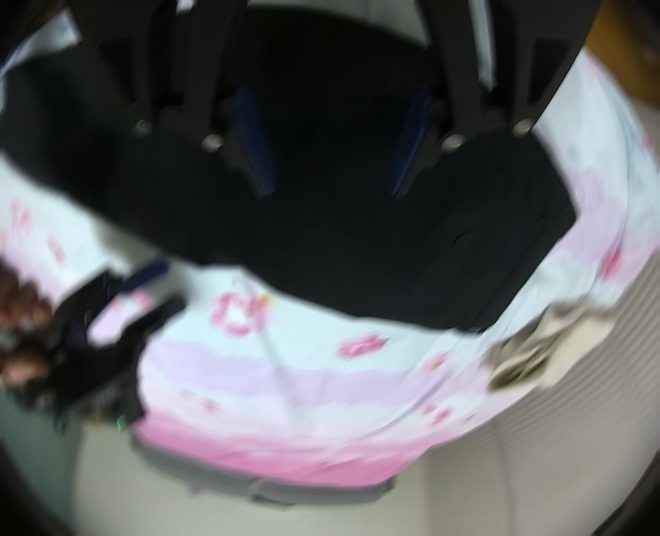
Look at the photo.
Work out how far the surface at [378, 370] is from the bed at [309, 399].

around 0.141 meters

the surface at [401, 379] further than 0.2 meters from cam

yes

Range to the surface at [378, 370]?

around 0.360 meters

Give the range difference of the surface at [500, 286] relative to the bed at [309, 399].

around -0.171 meters

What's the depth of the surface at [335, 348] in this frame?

around 0.317 meters

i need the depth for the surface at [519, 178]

around 0.163 meters

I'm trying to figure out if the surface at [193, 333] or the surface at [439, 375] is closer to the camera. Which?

the surface at [193, 333]

